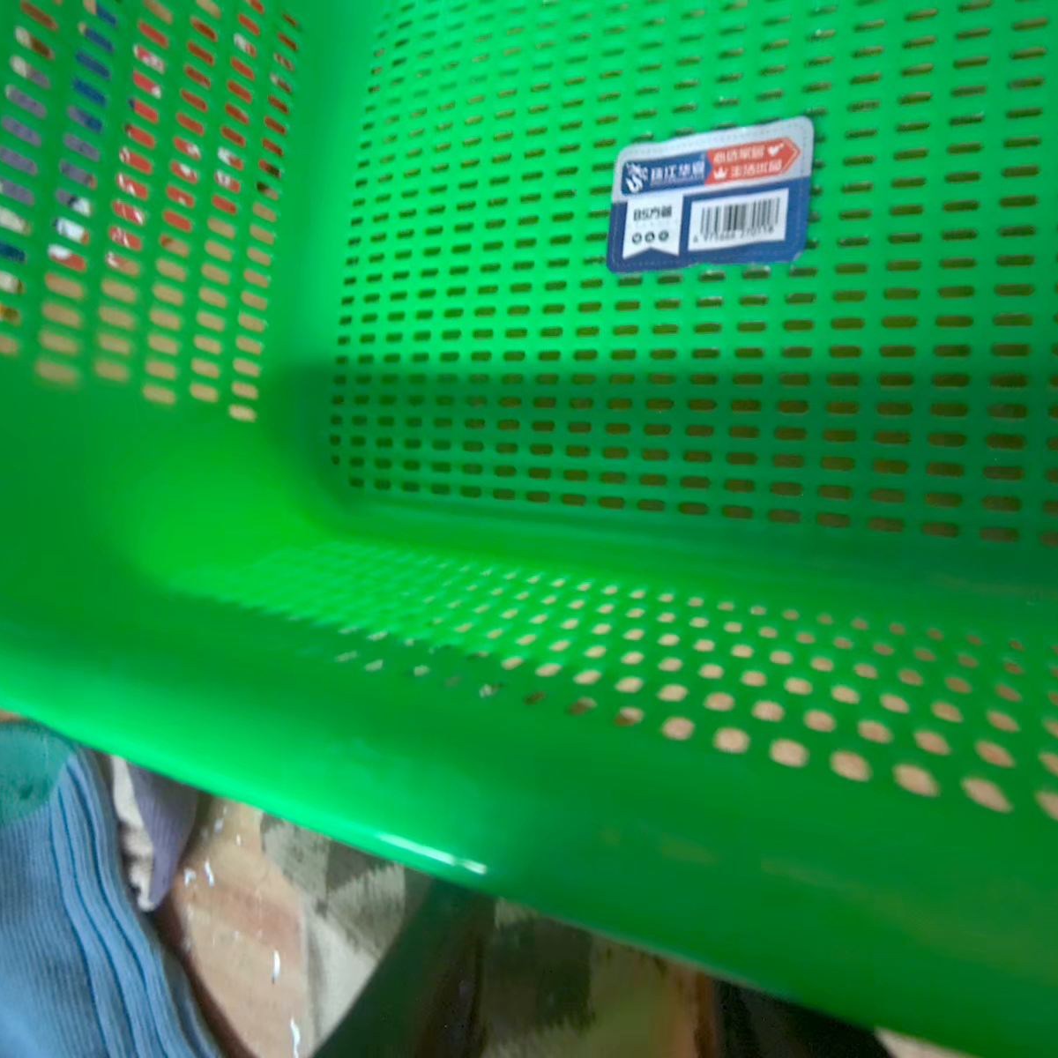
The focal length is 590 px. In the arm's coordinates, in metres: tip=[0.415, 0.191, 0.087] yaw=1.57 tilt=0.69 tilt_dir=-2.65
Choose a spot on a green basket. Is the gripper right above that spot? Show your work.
Green basket: at (689, 367)
Going straight down, the gripper lands at: (605, 855)
Gap right in the picture ~ 0.001 m
Gap up in the picture ~ 0.098 m
Picture right, in the arm's axes = (cos(yaw), sin(yaw)) = (cos(1.57), sin(1.57)) = (0.001, 1.000)
Picture up, in the arm's axes = (-sin(yaw), cos(yaw)) = (-1.000, 0.001)
Move = gap right * picture right + gap up * picture up = 0.001 * (0.001, 1.000) + 0.098 * (-1.000, 0.001) = (-0.098, 0.001) m
Target = tip + move = (0.415, 0.191) + (-0.098, 0.001) = (0.317, 0.192) m
Length of the move = sqrt((-0.098)**2 + 0.001**2) = 0.098 m
Lined up (within 0.02 m)? 0.098 >= 0.02, so no
